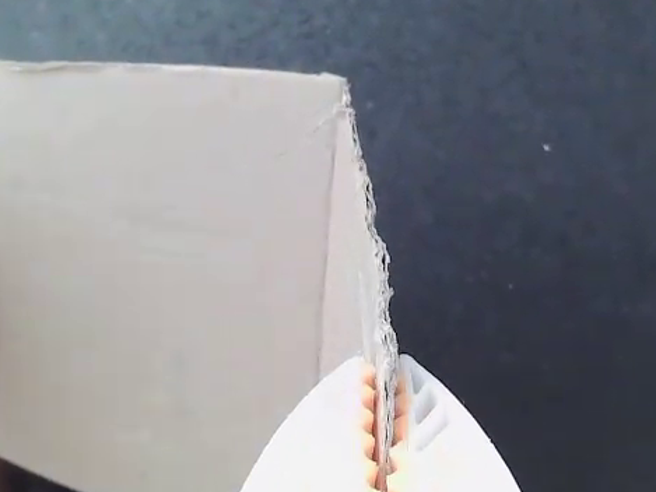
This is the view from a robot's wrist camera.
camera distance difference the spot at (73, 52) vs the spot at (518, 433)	8.1 centimeters
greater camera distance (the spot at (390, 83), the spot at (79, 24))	the spot at (79, 24)
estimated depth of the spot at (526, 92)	28.6 centimeters
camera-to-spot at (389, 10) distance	30.7 centimeters
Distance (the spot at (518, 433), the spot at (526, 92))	13.0 centimeters
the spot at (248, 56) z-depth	32.0 centimeters
